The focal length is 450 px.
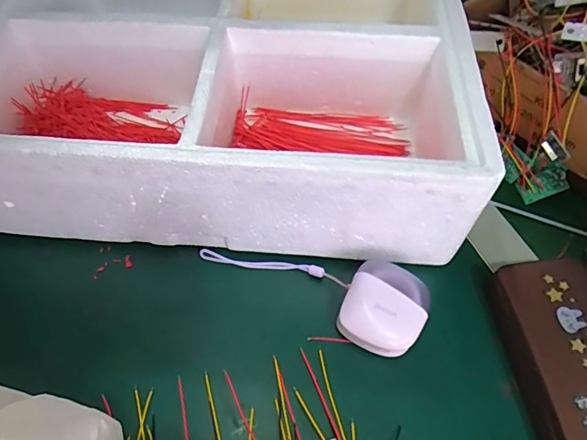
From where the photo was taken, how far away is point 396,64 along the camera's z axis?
378 millimetres

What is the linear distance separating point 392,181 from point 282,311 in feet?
0.41

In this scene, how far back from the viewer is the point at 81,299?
1.111 feet

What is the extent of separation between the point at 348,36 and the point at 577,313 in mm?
257

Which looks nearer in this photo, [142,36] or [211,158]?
[211,158]

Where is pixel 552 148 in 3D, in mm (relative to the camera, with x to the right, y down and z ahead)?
(212, -58, 382)

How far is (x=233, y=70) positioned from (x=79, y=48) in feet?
0.48

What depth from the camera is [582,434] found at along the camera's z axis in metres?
0.26

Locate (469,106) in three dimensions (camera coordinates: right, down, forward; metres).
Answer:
(0.118, -0.076, 0.310)

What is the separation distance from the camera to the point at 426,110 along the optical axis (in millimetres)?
383

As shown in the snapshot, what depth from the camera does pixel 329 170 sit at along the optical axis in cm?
26.6

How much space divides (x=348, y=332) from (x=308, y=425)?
6.5 centimetres

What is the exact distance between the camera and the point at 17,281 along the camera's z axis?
0.35m

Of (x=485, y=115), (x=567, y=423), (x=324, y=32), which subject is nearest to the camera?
(x=567, y=423)

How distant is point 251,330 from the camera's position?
316 millimetres

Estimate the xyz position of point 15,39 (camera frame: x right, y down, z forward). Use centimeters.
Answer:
(-23.9, -15.4, 37.5)

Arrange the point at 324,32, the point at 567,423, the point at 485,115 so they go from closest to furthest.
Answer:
the point at 567,423, the point at 485,115, the point at 324,32

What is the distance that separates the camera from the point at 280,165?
0.869ft

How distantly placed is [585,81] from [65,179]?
1.276 ft

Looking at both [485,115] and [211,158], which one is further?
[485,115]

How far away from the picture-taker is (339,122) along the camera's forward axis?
411mm

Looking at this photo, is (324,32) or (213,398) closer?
(213,398)

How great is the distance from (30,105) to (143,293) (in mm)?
208
